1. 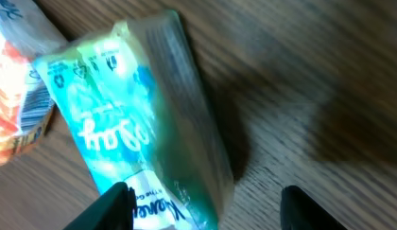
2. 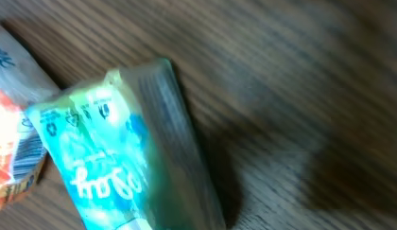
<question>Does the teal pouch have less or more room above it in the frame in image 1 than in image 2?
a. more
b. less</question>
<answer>b</answer>
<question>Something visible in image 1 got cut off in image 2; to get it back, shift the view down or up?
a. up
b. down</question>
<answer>b</answer>
